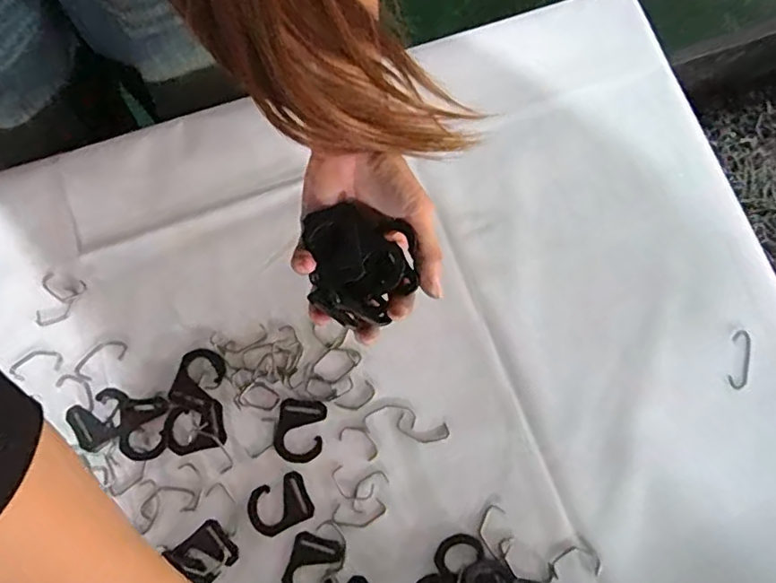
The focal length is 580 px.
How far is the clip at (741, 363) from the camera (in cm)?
43.1
